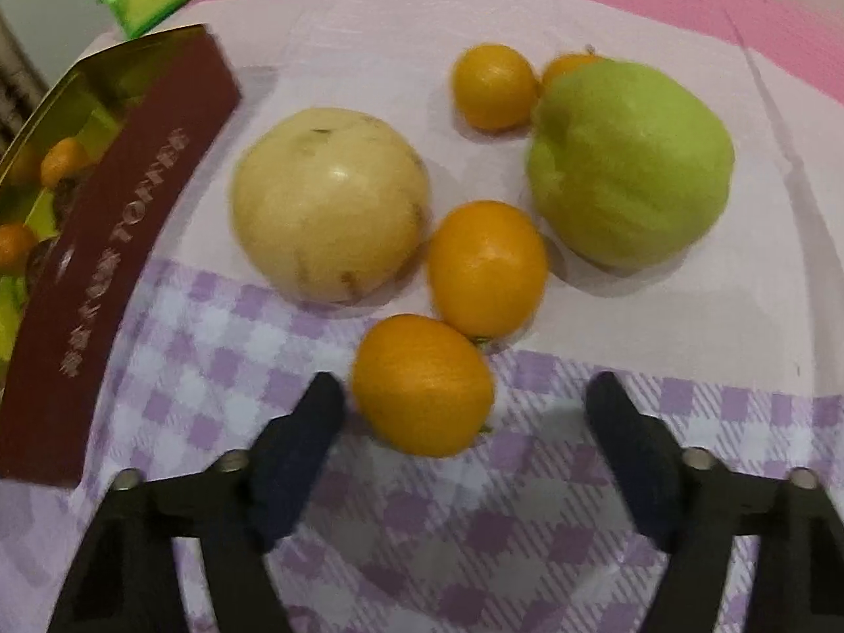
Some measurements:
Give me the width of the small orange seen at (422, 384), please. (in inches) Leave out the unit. 1.5
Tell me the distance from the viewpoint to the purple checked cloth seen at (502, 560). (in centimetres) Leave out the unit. 9.6
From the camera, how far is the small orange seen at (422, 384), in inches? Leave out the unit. 3.6
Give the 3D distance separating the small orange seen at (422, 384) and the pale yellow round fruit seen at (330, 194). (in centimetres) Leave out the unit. 5.3
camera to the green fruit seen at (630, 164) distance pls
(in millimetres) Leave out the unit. 91
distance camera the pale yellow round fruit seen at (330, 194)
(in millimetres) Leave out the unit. 98
